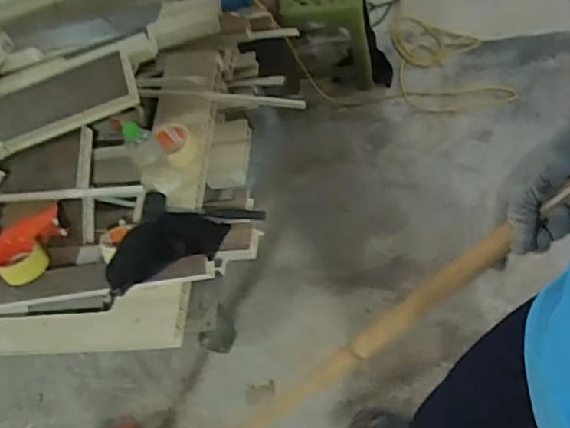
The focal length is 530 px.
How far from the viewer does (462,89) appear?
1.617 metres

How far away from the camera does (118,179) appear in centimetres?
129.4

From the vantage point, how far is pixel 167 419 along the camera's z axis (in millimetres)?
1314

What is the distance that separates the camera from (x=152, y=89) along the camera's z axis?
1.200 m

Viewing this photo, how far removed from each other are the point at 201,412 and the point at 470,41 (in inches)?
54.15

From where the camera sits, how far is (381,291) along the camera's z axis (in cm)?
139.8

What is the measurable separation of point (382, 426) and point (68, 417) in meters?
0.786

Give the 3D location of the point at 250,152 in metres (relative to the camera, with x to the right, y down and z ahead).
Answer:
(-0.082, -0.151, 1.294)

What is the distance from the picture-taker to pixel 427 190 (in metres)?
1.495

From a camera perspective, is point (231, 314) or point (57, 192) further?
point (231, 314)

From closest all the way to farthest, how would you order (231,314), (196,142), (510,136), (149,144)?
(149,144), (196,142), (231,314), (510,136)

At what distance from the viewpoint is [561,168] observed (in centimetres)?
43.1

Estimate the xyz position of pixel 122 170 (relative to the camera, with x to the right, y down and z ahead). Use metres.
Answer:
(-0.380, -0.104, 1.298)

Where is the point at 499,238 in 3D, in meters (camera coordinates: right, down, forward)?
(0.207, 0.024, 0.487)

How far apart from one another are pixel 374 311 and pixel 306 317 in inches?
6.93

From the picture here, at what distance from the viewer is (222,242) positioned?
1168mm

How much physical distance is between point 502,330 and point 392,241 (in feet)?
2.618

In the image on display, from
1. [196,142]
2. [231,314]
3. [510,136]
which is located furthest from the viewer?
[510,136]

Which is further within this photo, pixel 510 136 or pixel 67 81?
pixel 510 136

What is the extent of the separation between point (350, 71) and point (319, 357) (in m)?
0.921

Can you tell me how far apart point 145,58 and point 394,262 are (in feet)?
2.677

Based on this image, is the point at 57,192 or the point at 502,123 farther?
the point at 502,123

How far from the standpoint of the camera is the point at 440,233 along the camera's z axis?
1484 millimetres
